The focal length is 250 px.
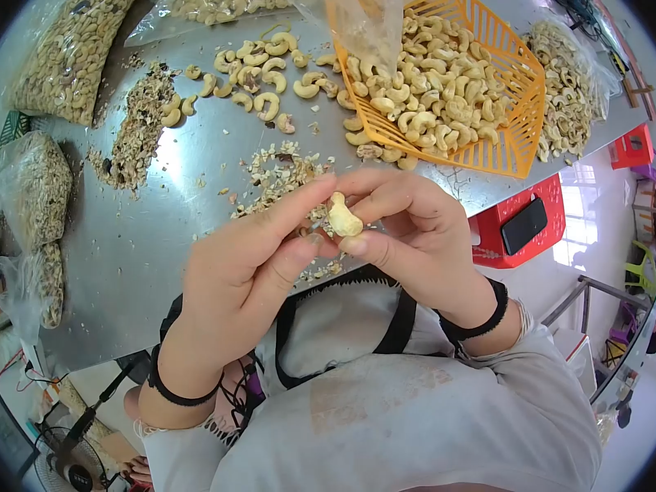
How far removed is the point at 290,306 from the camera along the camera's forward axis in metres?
0.356

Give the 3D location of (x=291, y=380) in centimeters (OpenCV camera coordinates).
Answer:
(-4.5, 17.1, 28.5)

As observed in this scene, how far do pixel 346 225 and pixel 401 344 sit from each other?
20.2cm

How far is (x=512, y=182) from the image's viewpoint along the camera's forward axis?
0.237m

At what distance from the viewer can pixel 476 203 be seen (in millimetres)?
240

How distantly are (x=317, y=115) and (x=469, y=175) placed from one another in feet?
0.561

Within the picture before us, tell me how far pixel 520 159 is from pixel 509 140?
0.113ft

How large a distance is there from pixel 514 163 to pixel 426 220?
153 millimetres

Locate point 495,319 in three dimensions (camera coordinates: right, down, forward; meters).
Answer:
(0.149, 0.065, 0.181)

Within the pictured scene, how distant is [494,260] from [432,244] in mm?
507

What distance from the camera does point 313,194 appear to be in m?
0.118

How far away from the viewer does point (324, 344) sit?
27.8 cm

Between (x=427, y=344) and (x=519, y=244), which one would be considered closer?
(x=427, y=344)

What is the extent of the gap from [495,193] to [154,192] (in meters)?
0.388

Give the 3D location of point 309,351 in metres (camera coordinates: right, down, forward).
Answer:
(-0.021, 0.124, 0.277)

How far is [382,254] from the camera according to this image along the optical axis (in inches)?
5.34

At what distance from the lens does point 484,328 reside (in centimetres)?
18.6

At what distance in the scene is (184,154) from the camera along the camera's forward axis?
8.95 inches

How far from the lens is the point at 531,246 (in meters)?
0.478
